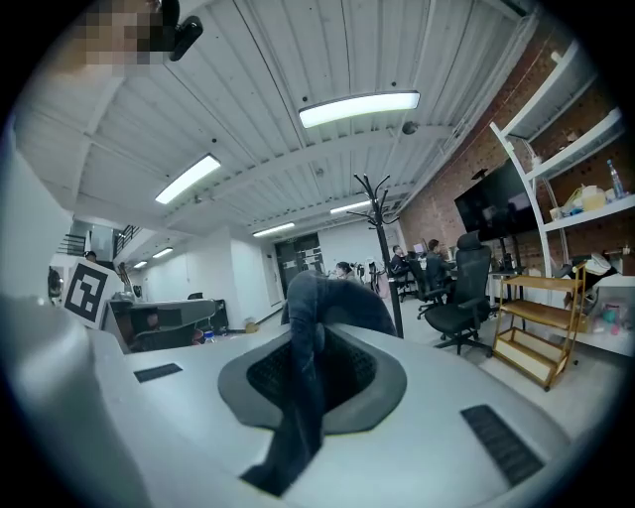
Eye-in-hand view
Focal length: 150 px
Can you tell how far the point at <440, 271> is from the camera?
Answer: 193.9cm or so.
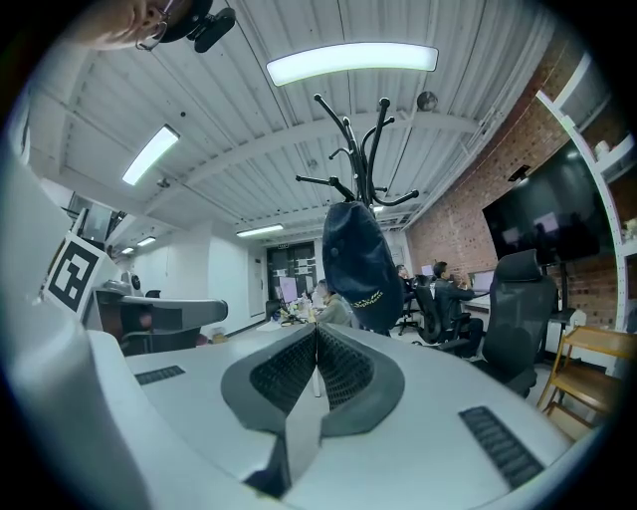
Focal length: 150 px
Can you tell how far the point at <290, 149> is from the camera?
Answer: 180.4cm or so.
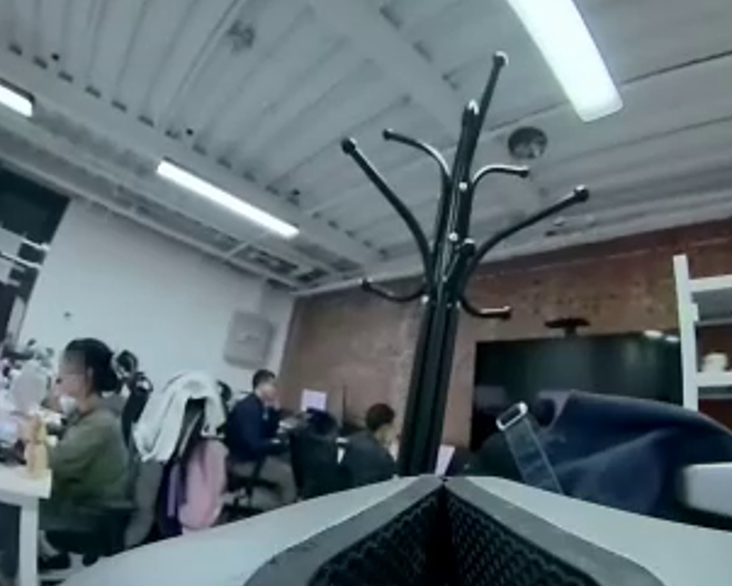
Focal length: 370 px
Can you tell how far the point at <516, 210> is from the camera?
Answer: 273.7cm or so.
